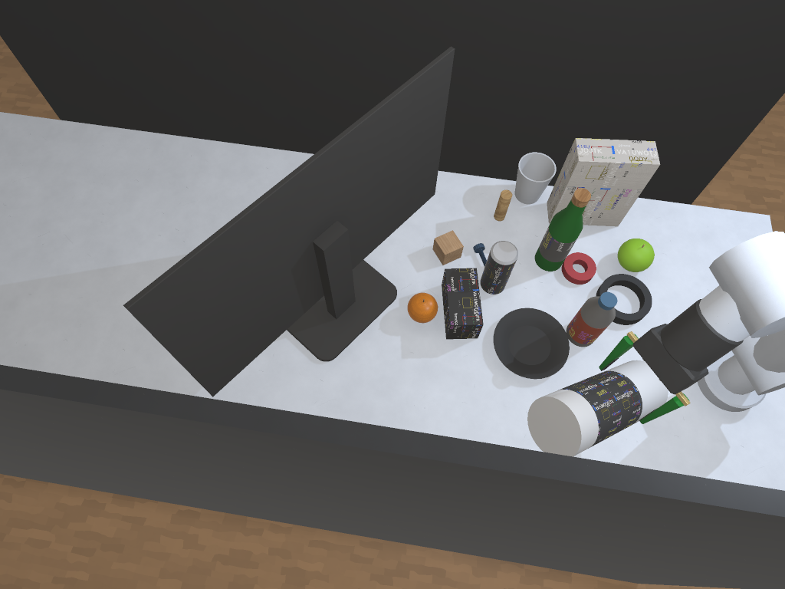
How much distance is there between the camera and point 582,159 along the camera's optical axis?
1062mm

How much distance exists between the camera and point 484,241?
1.229 m

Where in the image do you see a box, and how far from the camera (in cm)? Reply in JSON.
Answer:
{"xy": [461, 304], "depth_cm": 108.3}

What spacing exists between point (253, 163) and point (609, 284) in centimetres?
83.8

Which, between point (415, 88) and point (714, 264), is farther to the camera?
point (415, 88)

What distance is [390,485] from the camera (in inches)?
24.19

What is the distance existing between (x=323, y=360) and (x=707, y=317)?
2.178ft

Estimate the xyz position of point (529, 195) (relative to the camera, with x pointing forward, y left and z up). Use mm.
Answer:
(1236, -301, 218)

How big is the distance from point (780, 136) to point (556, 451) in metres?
2.413

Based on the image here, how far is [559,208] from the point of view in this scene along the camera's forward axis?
1.200 metres

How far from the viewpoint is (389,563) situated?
1.695 m

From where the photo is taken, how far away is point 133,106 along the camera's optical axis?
1.696 meters

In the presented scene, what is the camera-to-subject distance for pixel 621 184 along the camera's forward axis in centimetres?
111.7

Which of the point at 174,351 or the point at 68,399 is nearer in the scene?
the point at 68,399

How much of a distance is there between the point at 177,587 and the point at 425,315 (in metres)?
1.215

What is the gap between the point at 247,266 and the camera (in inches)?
31.35

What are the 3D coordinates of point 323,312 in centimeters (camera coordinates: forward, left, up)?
(113.8, 14.0, -3.6)

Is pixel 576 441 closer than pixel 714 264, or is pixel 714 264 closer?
pixel 714 264
